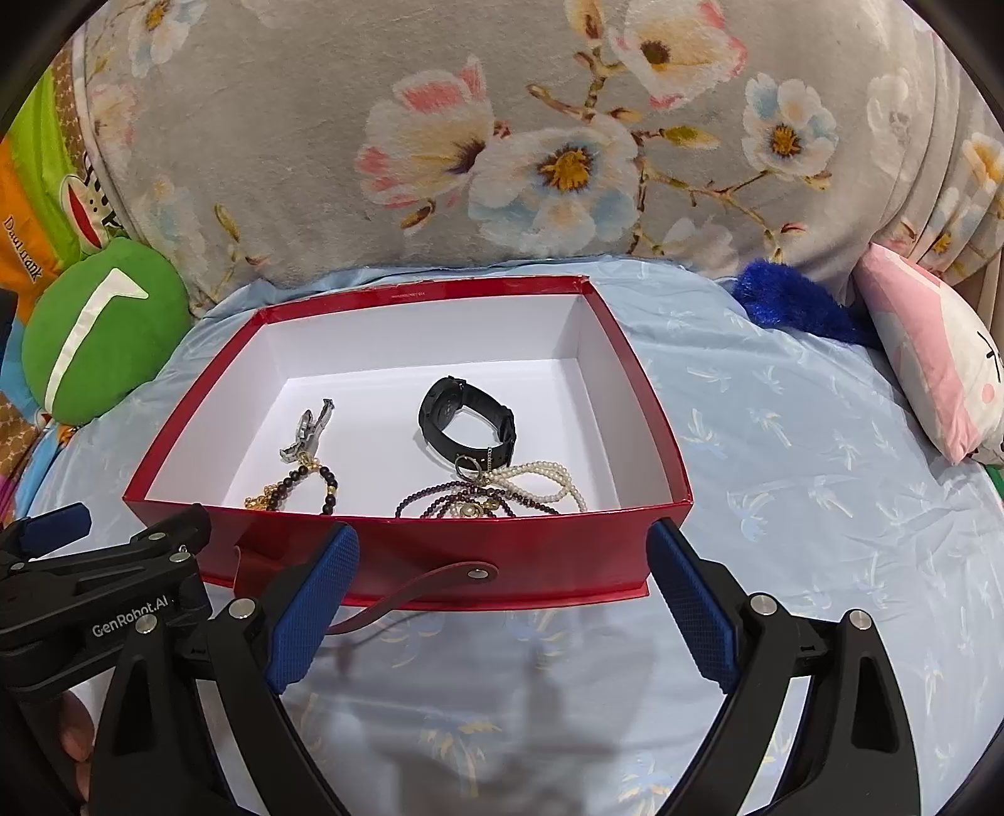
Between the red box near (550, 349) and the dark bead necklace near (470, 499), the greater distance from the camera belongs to the red box.
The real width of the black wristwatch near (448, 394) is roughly 0.077 metres.
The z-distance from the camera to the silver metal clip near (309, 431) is 0.311 metres.
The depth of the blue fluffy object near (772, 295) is 0.396 metres.
